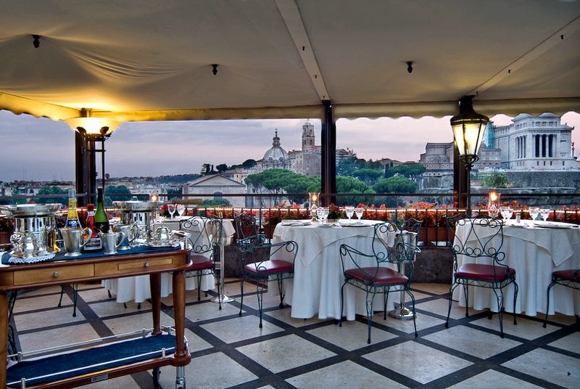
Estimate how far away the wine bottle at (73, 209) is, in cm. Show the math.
Edge pixels: (74, 190), (69, 229)
Real size ≈ 21.2 cm
Apparent size = √((74 − 69)² + (229 − 190)²) = 39 px
Focal length ≈ 420 px
Distance from the camera = focal length × real size / apparent size = 420 × 21.2 / 39 = 228.3 cm
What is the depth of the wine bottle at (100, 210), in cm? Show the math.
Edge pixels: (98, 187), (103, 233)
Real size ≈ 27.0 cm
Apparent size = √((103 − 98)² + (233 − 187)²) = 46 px
Distance from the camera = focal length × real size / apparent size = 420 × 27.0 / 46 = 246.5 cm
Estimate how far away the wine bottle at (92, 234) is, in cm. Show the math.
Edge pixels: (92, 204), (92, 250)
Real size ≈ 25.1 cm
Apparent size = 250 − 204 = 46 px
Distance from the camera = focal length × real size / apparent size = 420 × 25.1 / 46 = 229.2 cm
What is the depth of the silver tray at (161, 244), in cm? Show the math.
Edge pixels: (146, 245), (180, 244)
Real size ≈ 19.2 cm
Apparent size = √((180 − 146)² + (245 − 244)²) = 34 px
Distance from the camera = focal length × real size / apparent size = 420 × 19.2 / 34 = 237.2 cm
